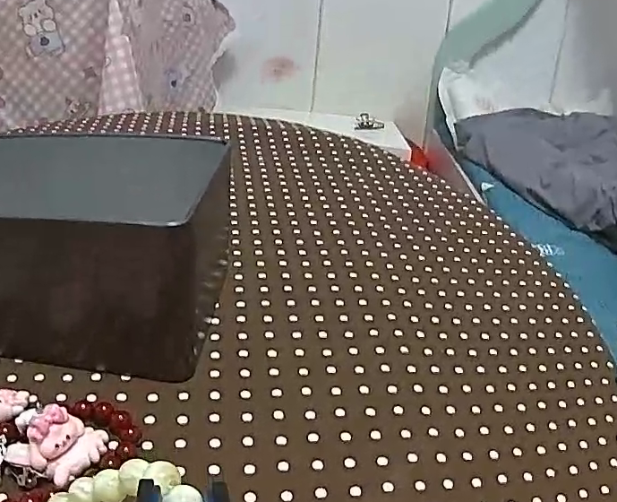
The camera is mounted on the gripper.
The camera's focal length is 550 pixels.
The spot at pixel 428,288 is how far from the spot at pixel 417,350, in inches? 2.2in
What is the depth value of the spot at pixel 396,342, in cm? 24.4cm
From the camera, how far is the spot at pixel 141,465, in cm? 12.4cm
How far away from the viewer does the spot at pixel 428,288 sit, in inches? 11.4in
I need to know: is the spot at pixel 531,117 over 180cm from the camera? no
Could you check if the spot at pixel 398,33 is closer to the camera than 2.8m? yes
